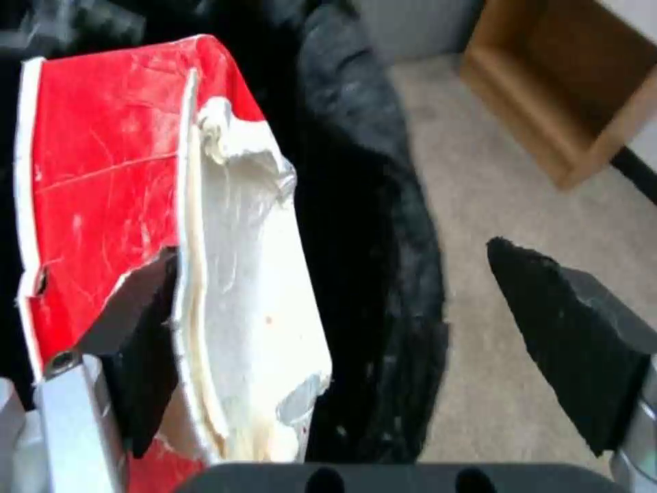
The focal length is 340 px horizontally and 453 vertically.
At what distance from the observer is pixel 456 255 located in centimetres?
63.0

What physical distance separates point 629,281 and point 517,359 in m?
0.412

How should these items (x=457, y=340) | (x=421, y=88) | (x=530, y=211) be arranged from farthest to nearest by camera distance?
(x=421, y=88)
(x=530, y=211)
(x=457, y=340)

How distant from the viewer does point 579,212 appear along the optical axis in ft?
2.684

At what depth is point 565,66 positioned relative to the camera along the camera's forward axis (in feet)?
3.319

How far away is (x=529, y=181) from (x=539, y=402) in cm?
48.2

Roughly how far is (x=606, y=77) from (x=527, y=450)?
902 mm

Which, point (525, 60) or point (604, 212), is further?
point (525, 60)

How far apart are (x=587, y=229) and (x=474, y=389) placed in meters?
0.535

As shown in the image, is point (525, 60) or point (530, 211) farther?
point (525, 60)

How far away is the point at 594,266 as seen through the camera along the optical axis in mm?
724

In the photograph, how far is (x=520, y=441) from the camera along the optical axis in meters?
0.467

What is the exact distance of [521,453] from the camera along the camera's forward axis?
458 millimetres

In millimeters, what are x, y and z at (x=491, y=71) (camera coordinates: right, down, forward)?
(455, -372, 929)

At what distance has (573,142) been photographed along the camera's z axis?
0.842 m

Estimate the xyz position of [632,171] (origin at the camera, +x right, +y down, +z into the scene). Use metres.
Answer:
(0.874, -0.166, 0.954)

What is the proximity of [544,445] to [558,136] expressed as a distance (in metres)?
0.620

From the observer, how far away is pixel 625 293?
0.702 m

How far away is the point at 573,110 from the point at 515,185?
0.335 metres

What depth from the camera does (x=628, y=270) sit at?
749 mm

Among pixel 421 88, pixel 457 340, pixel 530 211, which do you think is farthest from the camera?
pixel 421 88

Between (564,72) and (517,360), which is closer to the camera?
(517,360)

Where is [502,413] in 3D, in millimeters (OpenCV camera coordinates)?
(254, 181, 484)
